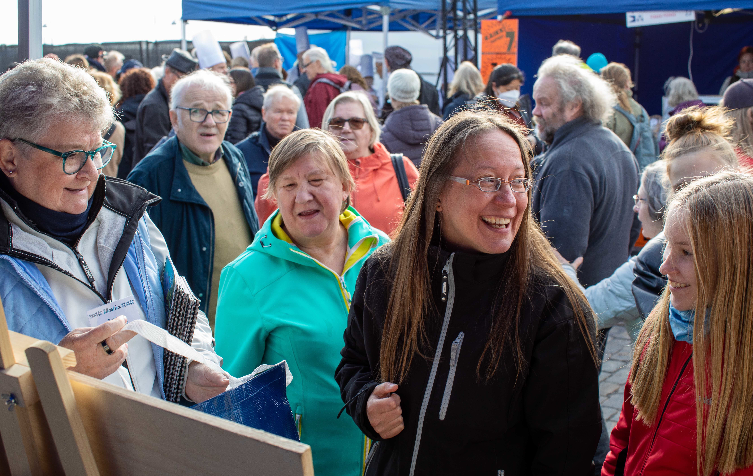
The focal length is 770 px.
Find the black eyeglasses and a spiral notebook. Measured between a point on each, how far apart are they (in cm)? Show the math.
Black eyeglasses: at (80, 156), depth ≈ 113.2 cm
Spiral notebook: at (177, 327), depth ≈ 122.6 cm
Difference across the image ≈ 28.6 cm
Depth difference = 122.6 - 113.2 = 9.4 cm
Total distance = √(difference across the image² + depth difference²) = √(28.6² + 9.4²) = 30.1 cm
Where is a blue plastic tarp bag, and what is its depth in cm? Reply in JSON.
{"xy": [257, 404], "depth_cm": 99.2}
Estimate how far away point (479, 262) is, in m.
1.108
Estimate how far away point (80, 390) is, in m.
0.732
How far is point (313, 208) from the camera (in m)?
1.451
